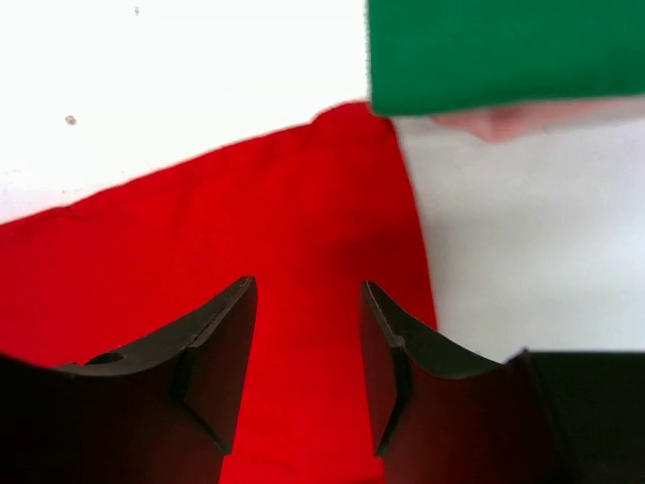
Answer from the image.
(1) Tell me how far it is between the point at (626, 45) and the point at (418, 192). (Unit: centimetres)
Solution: 10.4 centimetres
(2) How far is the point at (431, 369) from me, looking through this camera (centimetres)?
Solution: 6.9 centimetres
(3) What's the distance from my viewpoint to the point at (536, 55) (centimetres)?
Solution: 10.8 centimetres
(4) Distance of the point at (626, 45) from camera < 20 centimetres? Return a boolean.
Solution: true
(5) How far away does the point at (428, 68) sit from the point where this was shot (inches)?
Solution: 4.5 inches
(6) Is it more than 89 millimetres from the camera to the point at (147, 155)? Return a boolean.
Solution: true
